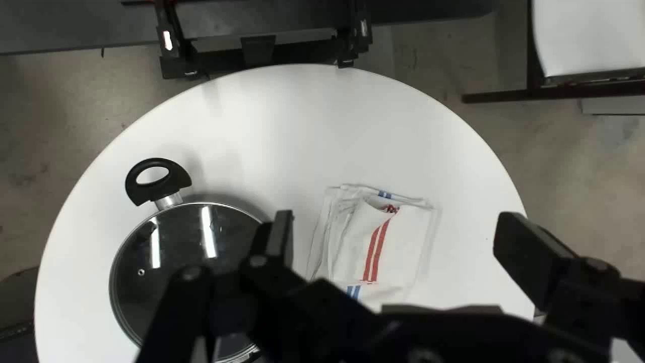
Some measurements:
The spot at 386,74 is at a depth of 1.34 meters.
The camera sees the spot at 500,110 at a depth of 1.43 meters.
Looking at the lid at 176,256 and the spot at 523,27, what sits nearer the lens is the lid at 176,256.
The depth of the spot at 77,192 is 0.58 meters.
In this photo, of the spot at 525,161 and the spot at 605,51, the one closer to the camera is the spot at 605,51.
